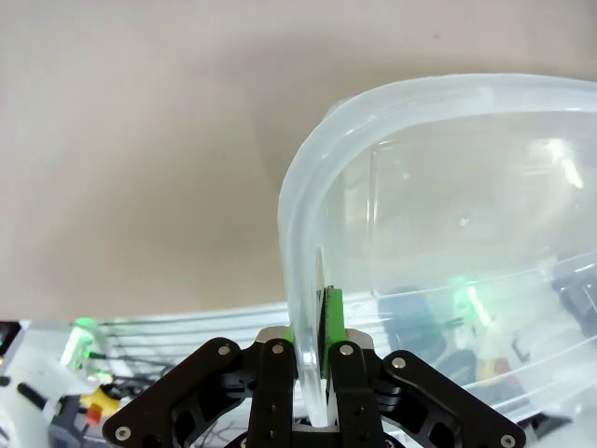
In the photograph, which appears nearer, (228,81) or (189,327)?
(228,81)

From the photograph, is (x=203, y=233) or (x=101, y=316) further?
(x=101, y=316)

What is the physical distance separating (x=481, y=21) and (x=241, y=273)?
0.934ft

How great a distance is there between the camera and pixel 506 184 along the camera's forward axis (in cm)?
23.8

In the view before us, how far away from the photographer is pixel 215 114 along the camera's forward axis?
8.75 inches

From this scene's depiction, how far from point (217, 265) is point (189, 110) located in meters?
0.14

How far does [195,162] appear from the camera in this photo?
0.24 meters

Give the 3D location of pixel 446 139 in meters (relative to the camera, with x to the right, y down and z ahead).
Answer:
(0.105, -0.063, 0.220)

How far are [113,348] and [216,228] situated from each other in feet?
1.51

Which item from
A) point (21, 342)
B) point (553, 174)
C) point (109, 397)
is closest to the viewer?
point (553, 174)

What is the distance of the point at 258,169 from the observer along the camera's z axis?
0.806 ft

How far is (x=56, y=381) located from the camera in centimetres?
43.6

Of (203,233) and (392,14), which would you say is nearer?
(392,14)

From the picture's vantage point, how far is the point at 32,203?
0.25m

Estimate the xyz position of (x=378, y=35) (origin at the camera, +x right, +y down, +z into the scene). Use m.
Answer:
(0.053, -0.128, 0.196)

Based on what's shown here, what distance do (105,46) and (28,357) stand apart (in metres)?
0.53

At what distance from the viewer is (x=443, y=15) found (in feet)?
0.61

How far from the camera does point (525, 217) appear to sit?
10.00 inches

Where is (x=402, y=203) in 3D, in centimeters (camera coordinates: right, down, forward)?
(7.7, -1.9, 24.4)

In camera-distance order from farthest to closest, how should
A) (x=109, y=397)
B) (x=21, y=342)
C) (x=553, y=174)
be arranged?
(x=109, y=397), (x=21, y=342), (x=553, y=174)

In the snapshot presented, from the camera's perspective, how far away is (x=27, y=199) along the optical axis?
24.8 cm

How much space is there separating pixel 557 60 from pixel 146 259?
39.9 centimetres

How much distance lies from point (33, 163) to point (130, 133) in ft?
0.36
